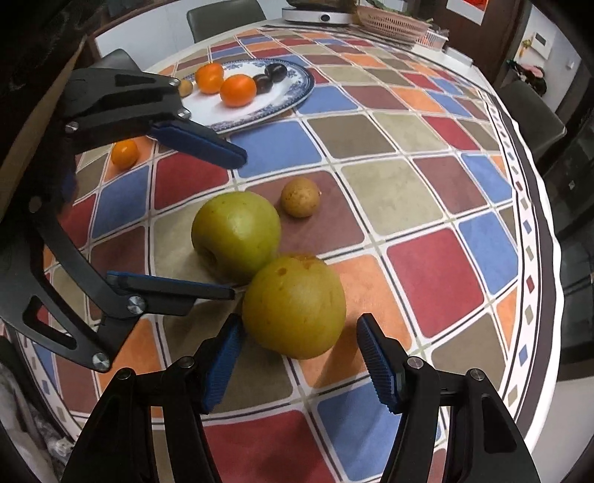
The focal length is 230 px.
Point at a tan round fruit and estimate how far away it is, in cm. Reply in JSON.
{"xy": [293, 311], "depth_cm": 8.5}
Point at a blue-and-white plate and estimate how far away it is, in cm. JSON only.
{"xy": [209, 111], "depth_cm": 20.5}
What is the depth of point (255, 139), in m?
0.185
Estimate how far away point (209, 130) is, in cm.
10.6
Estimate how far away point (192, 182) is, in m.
0.166
